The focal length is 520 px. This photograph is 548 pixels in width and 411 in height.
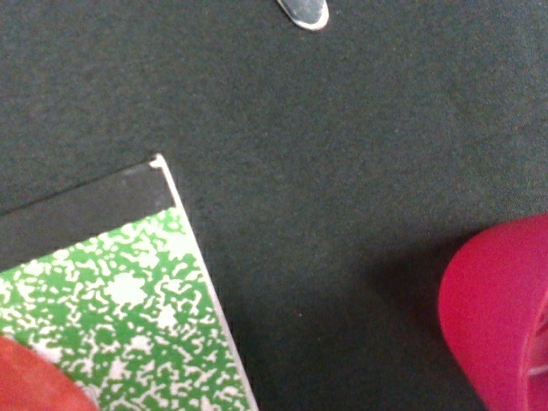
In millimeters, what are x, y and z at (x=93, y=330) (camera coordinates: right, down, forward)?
(-60, 41, 173)

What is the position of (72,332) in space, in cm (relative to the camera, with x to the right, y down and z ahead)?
(-6.7, 4.2, 17.3)

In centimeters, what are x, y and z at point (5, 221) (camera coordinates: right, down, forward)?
(-8.9, 0.5, 17.4)

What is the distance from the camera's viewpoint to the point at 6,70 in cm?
18.3

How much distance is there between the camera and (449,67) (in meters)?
0.18

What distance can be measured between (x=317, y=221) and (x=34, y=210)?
0.311 feet

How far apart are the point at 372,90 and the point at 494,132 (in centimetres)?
4.5

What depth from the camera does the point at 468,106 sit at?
0.18 meters

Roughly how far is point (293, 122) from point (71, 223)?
0.08 m

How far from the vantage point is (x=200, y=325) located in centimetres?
17.3

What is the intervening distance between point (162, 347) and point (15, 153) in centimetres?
8.4

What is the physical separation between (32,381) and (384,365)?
11.6 centimetres

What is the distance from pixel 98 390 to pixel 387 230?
0.364ft

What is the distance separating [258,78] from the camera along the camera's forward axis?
182mm

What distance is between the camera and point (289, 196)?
0.596 ft

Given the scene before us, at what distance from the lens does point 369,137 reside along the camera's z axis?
7.16 inches

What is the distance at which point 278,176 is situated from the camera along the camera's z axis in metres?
0.18

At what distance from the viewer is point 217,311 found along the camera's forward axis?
174mm
